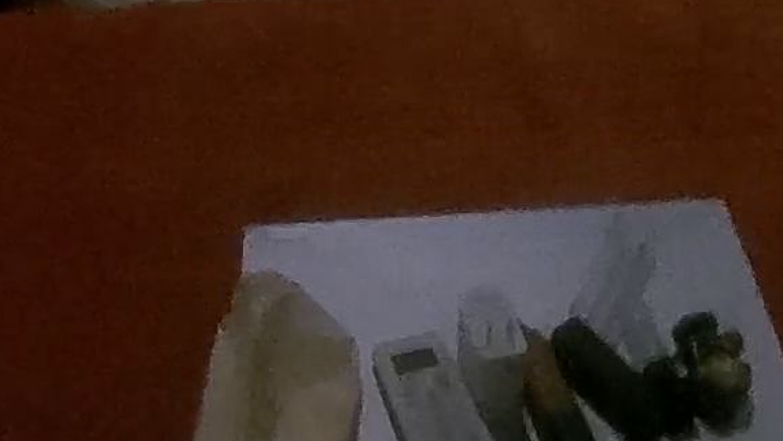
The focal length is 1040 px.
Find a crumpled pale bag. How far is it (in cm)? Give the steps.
Pixel: (280, 422)
Opposite edges: (203, 401), (356, 438)
Span in pixels = √((356 - 203)² + (438 - 401)²) = 157 px
Real span ≈ 8.8 cm
Distance = focal length × real span / span in pixels = 1040 × 8.8 / 157 = 58.3 cm
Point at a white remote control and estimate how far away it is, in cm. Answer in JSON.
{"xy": [436, 422], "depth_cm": 58.8}
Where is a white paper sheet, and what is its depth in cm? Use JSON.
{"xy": [430, 250], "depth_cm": 69.4}
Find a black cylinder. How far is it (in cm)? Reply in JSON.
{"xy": [609, 389], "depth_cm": 60.6}
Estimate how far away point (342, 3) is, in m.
0.934
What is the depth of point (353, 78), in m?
0.864
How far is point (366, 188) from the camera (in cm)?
77.9
